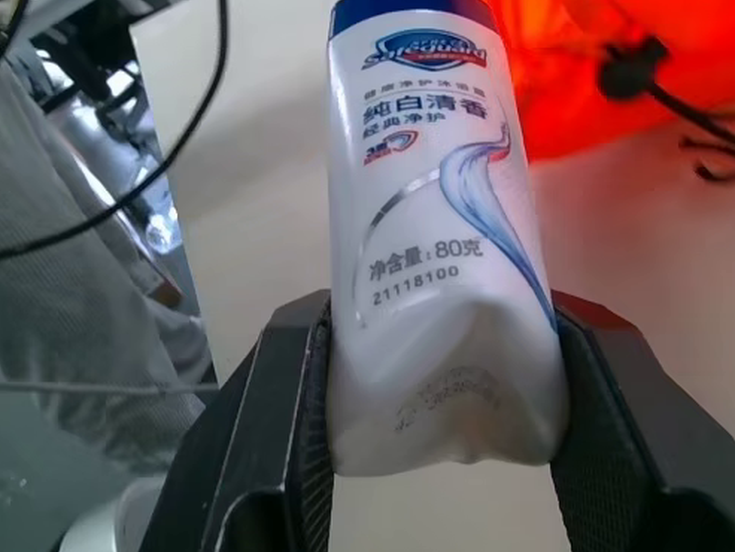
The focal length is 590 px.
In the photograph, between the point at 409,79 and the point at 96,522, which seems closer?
the point at 409,79

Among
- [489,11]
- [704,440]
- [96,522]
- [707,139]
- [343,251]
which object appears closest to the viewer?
[704,440]

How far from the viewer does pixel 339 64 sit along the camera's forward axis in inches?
4.27

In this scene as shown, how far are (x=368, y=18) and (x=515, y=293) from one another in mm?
66

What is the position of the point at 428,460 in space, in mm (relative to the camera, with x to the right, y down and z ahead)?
(8, 25, 81)

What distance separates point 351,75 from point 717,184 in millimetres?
142

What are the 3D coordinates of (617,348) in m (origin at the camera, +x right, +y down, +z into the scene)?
(0.030, 0.009, 0.069)

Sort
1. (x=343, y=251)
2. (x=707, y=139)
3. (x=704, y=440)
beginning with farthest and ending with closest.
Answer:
(x=707, y=139) > (x=343, y=251) > (x=704, y=440)

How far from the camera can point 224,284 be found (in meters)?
0.262

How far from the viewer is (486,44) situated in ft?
0.353

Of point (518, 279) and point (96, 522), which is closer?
point (518, 279)

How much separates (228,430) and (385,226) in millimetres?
32

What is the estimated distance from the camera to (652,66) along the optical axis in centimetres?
17.7

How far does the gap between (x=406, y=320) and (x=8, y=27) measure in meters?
0.296

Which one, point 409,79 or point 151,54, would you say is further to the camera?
point 151,54

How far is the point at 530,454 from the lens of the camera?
78 millimetres

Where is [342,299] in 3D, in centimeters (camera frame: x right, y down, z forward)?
(-0.3, 0.3, 8.0)

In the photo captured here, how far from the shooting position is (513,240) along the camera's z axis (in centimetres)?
7.7

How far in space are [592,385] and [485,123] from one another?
0.044 m

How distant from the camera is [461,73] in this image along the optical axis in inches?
3.81

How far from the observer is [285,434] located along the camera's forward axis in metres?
0.061

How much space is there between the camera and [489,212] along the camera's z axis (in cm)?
7.8
